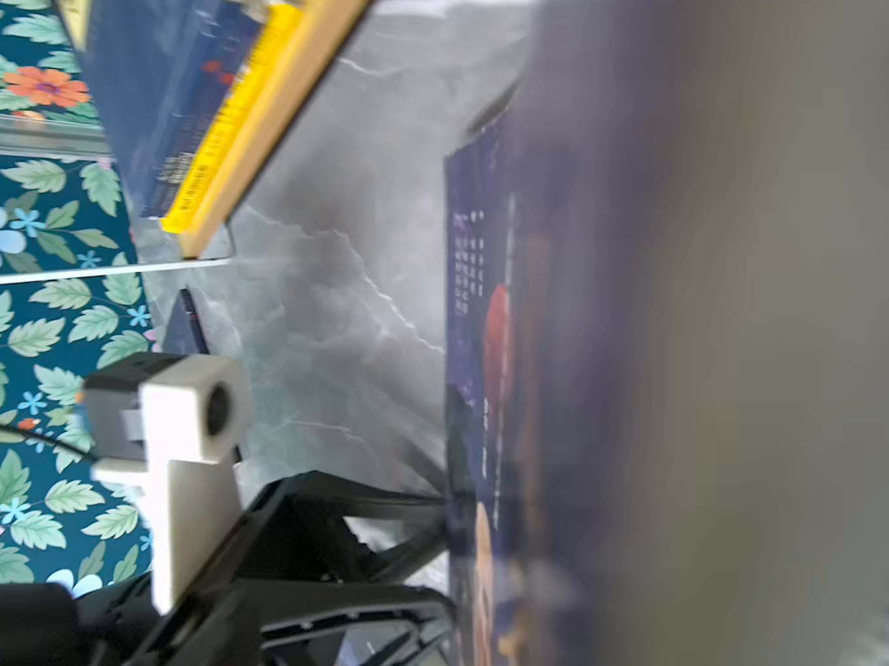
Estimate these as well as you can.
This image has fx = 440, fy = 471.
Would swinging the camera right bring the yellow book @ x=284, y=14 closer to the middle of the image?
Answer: no
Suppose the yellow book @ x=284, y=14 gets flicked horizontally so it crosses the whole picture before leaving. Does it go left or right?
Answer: right
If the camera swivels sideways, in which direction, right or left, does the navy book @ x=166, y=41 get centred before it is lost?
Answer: left
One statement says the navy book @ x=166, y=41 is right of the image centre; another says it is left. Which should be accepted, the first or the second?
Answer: the second
